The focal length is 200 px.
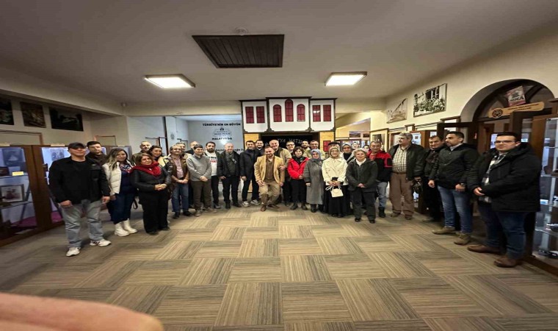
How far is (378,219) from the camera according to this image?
4.00 metres

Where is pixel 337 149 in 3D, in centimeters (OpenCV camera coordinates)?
(117, -32, 409)

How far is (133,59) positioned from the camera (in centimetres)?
345

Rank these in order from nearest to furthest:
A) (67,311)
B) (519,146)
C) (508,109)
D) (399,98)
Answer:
(67,311) < (519,146) < (508,109) < (399,98)

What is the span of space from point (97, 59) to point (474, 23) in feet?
18.2

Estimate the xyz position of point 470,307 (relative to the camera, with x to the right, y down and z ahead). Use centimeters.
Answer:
(178, 131, 189)

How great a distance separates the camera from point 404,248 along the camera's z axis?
9.55 feet

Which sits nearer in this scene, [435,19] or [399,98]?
[435,19]

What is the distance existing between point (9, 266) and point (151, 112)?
496 cm

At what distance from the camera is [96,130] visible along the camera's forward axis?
6594mm

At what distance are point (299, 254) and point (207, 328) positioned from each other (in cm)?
141

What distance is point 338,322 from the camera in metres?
1.78

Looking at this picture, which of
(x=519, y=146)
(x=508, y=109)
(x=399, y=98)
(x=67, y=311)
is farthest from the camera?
(x=399, y=98)

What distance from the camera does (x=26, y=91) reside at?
3986 millimetres

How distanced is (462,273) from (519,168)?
4.32 feet

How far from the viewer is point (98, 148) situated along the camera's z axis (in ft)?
11.2

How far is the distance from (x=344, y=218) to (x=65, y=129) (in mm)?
7869

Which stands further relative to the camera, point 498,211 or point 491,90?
point 491,90

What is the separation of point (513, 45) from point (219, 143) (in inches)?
384

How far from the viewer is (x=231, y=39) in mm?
2820

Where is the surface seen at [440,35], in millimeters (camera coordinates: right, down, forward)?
(2256, -1806, 2848)

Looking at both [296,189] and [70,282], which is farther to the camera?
[296,189]

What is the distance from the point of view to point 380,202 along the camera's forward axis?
162 inches
